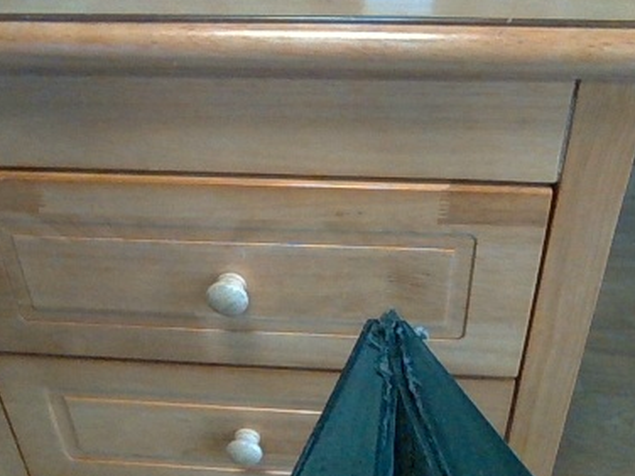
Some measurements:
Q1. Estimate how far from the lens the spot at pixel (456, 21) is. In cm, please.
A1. 32.2 centimeters

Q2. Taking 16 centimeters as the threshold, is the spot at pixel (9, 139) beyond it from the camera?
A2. yes

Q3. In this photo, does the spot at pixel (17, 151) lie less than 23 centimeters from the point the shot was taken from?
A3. no

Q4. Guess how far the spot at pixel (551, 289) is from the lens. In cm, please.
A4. 41.1 centimeters

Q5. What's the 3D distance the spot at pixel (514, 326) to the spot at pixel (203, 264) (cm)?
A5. 19.8 centimeters

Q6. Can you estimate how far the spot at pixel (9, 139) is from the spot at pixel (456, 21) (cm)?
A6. 25.6 centimeters

